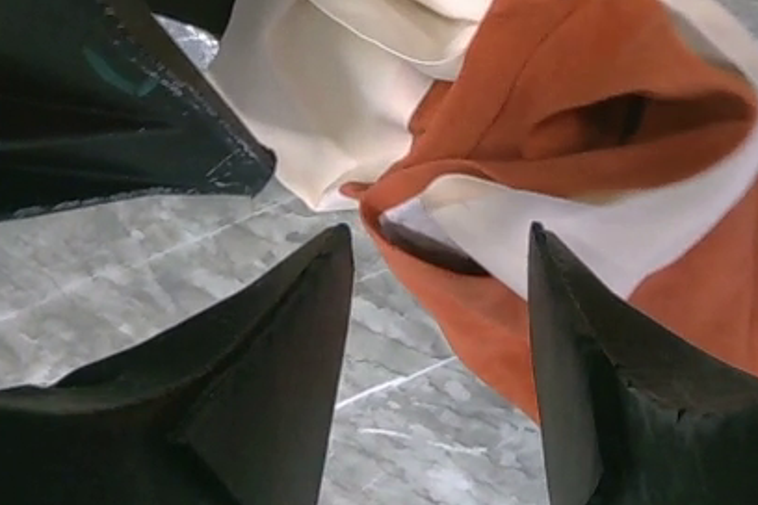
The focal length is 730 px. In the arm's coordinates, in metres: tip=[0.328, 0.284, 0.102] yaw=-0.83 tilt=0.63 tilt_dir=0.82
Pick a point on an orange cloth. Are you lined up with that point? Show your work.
Orange cloth: at (582, 93)
Where the gripper would land if lowered vertically: (441, 227)
Error right in the picture ~ 0.030 m
Error up in the picture ~ 0.028 m
Picture right, in the arm's axes = (cos(yaw), sin(yaw)) = (cos(-0.83), sin(-0.83)) = (0.675, -0.738)
Picture up, in the arm's axes = (-sin(yaw), cos(yaw)) = (0.738, 0.675)
Move = error right * picture right + error up * picture up = 0.030 * (0.675, -0.738) + 0.028 * (0.738, 0.675) = (0.041, -0.003) m
New position = tip + move = (0.328, 0.284) + (0.041, -0.003) = (0.369, 0.281) m
Length of the move = sqrt(0.041**2 + (-0.003)**2) = 0.041 m
Lined up (within 0.02 m)? 0.041 >= 0.02, so no
